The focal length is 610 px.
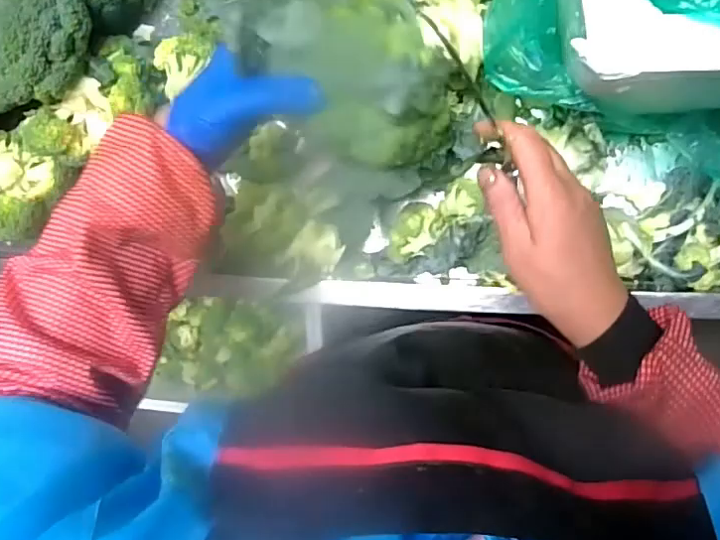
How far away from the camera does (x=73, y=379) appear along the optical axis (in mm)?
331

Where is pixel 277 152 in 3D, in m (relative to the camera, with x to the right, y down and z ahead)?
(-0.073, -0.105, 0.536)

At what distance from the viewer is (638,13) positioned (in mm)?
267

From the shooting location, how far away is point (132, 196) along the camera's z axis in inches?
14.14

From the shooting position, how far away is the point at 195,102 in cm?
36.8

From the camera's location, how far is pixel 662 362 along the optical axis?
1.041 ft

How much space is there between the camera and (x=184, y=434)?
0.280m

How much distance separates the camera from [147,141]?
1.179 feet

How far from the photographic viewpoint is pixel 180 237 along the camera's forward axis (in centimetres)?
38.1

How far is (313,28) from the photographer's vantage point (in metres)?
0.345

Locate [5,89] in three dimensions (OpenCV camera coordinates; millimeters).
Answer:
(-306, -153, 447)

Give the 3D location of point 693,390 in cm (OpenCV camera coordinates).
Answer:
(19.1, 7.1, 30.9)
